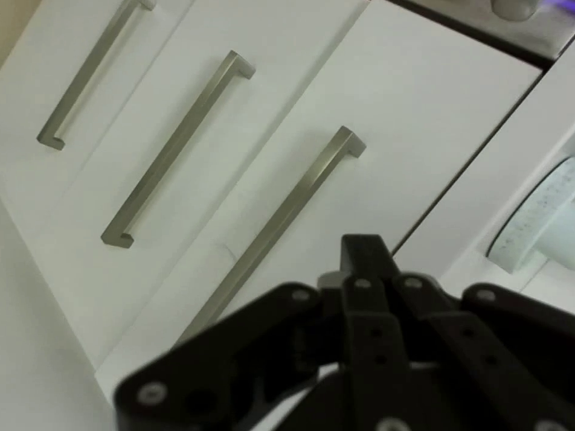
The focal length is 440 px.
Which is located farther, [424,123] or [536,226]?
[424,123]

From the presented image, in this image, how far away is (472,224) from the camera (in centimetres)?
30.6

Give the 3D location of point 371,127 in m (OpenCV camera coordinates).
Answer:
(0.068, -0.072, 0.362)

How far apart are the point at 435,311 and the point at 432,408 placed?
0.034 metres

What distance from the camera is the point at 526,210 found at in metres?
0.312

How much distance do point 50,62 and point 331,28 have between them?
0.515 m

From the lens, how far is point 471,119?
0.326 meters

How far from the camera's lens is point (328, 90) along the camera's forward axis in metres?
0.386

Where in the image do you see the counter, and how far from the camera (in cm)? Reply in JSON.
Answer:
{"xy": [433, 100], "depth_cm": 34.2}

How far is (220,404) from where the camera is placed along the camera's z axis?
0.085m

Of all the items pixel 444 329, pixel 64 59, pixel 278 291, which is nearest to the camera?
pixel 444 329

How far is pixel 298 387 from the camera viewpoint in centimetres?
12.0

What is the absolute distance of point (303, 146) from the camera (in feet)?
1.279

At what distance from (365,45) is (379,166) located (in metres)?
0.107

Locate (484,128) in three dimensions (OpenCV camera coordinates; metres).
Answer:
(0.141, -0.062, 0.321)

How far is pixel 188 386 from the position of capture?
8.6 cm

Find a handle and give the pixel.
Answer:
(276,227)

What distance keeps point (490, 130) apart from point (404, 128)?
0.061 metres

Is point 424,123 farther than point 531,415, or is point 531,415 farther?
point 424,123
